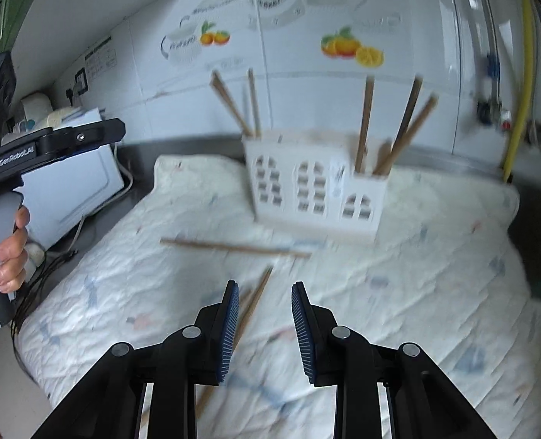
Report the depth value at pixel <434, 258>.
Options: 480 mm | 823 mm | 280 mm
280 mm
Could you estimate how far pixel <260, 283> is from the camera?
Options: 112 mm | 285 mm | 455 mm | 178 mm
285 mm
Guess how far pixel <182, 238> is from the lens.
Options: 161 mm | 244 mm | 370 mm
370 mm
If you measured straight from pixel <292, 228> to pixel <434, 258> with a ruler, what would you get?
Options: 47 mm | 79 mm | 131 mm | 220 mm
220 mm
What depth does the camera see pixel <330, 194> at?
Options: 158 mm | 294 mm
294 mm
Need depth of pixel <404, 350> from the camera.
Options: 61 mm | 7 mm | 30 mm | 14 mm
61 mm
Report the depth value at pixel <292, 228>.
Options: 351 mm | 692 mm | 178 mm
351 mm
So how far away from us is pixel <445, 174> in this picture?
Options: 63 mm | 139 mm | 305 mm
305 mm
